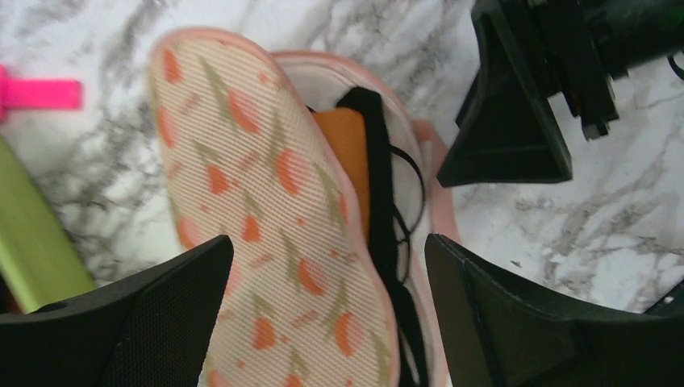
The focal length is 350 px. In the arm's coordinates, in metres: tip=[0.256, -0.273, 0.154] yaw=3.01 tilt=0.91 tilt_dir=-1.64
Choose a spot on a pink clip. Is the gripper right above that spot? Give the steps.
Pink clip: pixel (24, 93)
Where the gripper would land: (342, 230)
Offset right in the picture ≈ -0.286 m
Offset up in the picture ≈ 0.118 m
Picture right, in the arm's axes = (cos(yaw), sin(yaw)) = (cos(3.01), sin(3.01)) = (-0.991, 0.131)
Picture up, in the arm's axes = (-sin(yaw), cos(yaw)) = (-0.131, -0.991)
Move = offset right × picture right + offset up × picture up = -0.286 × (-0.991, 0.131) + 0.118 × (-0.131, -0.991) = (0.268, -0.154) m
Target = tip + move = (0.256, -0.273) + (0.268, -0.154) = (0.524, -0.427) m
Length of the move = √(0.268² + (-0.154)²) = 0.309 m
Lined up (within 0.02 m)? 0.309 ≥ 0.02, so no
